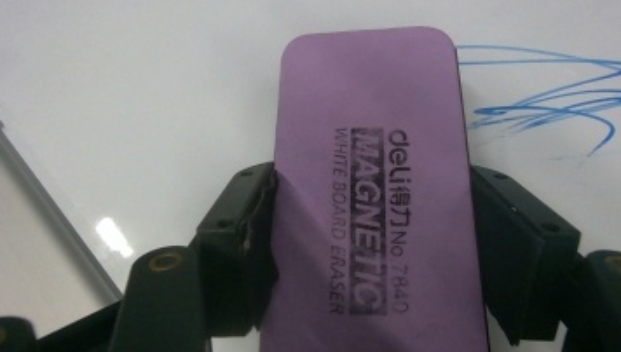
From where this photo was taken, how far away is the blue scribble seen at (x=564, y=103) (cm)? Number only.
13
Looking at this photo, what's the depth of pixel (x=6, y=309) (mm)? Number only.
123
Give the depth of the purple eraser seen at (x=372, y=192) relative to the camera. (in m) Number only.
0.08
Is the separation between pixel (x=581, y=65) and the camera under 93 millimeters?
nope
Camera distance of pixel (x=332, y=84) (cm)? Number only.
9
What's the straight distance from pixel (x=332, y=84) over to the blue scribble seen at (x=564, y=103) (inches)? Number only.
4
